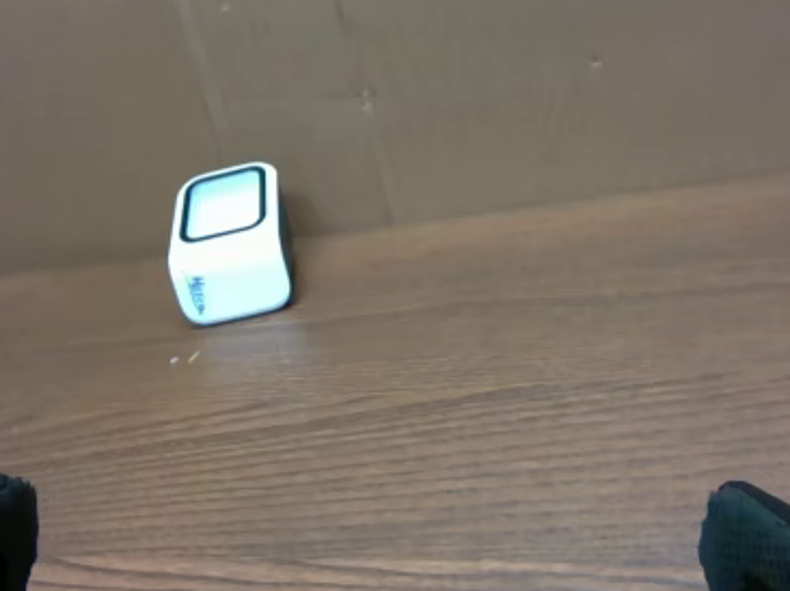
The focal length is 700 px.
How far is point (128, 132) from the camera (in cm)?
67.6
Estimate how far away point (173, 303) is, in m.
0.611
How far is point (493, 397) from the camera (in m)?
0.395
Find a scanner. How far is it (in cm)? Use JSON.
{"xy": [227, 244], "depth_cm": 53.6}
